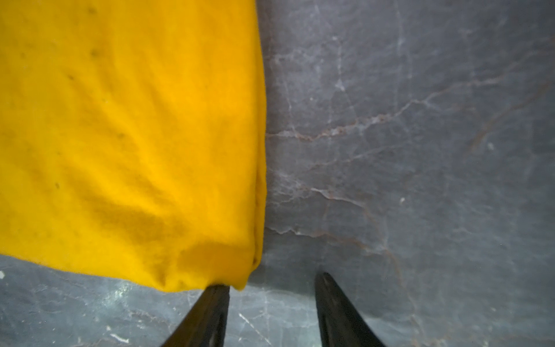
How far left or right of the fingertips is the yellow t-shirt at [133, 100]?
left by 5.5 cm
Question for the scene: gripper goes 0.71 cm ahead in its facing direction — is the yellow t-shirt at [133, 100] still beyond it? Write 1 for yes and 0 for no.
1
up or down in the picture so the gripper points at the yellow t-shirt at [133, 100]
up
